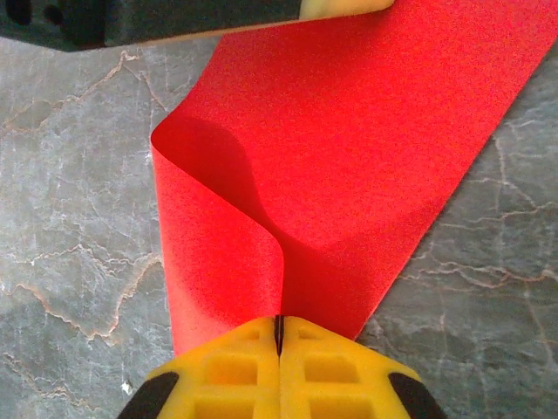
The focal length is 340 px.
1. Depth estimate for point (491,213), please. (Unit: inches) Digits only.
2.9
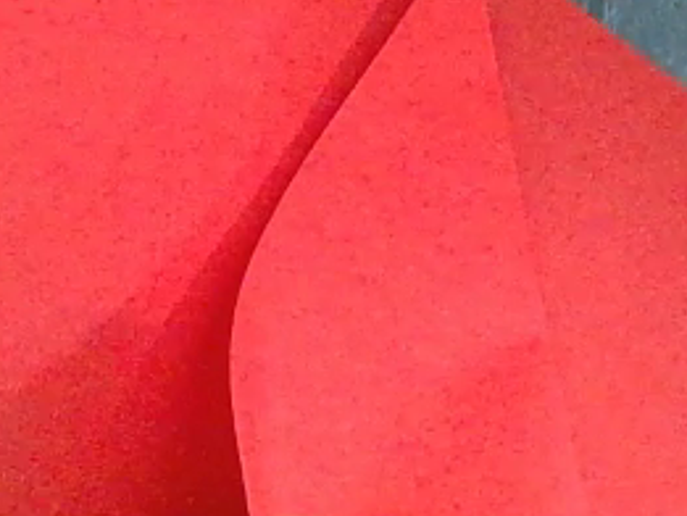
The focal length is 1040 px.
2. Depth estimate for point (56,30), please. (Unit: inches) Digits only.
3.6
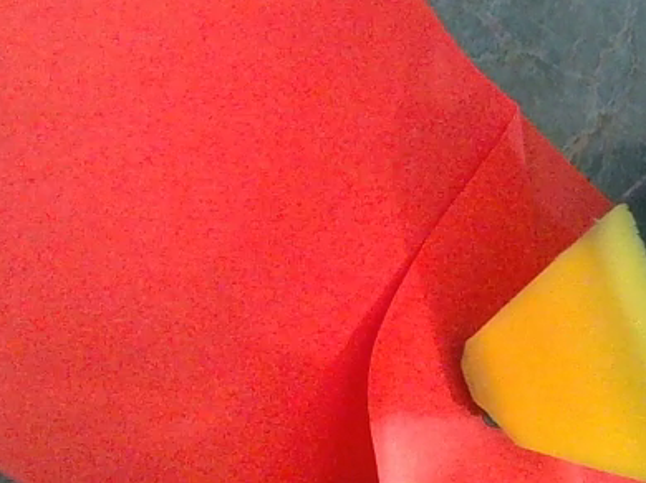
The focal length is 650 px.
3. Depth estimate for point (279,396), please. (Unit: inches) Digits only.
3.6
